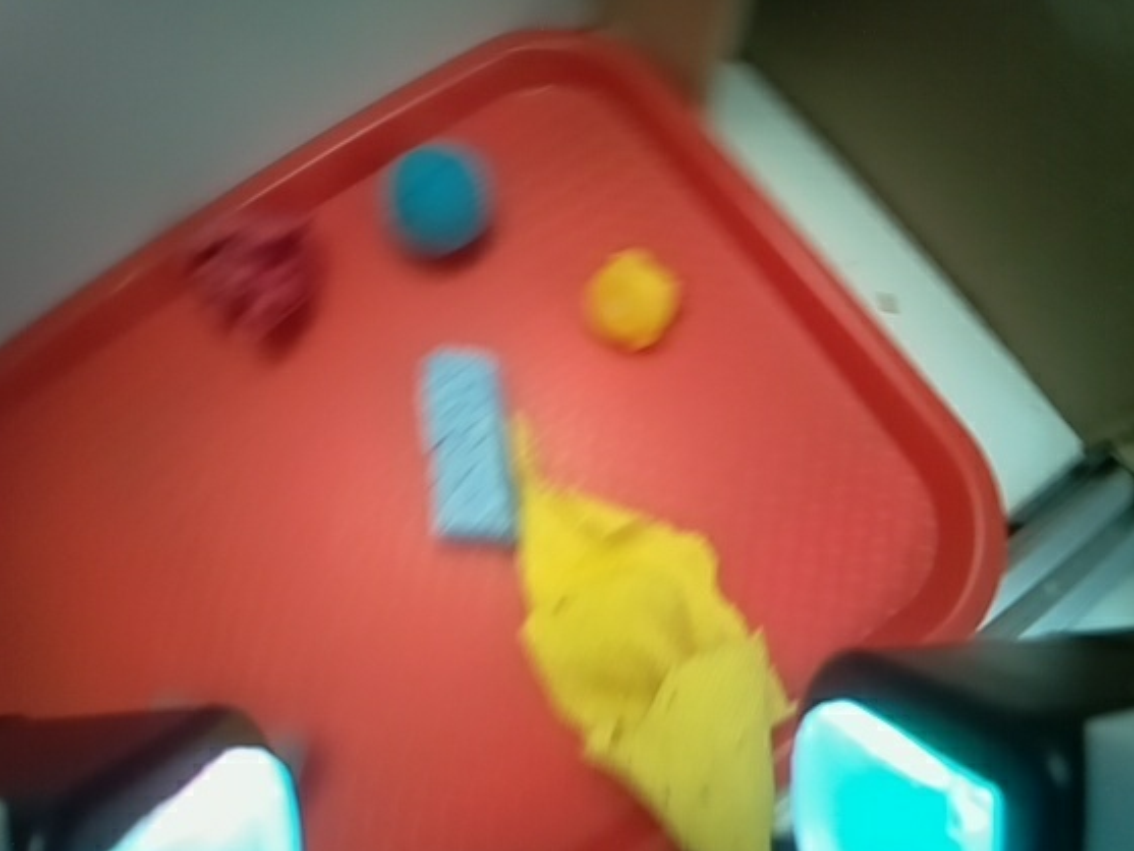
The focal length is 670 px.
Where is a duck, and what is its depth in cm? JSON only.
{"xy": [630, 300], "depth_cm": 25.1}
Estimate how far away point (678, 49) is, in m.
0.266
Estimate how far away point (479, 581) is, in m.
0.245
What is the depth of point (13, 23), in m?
0.182
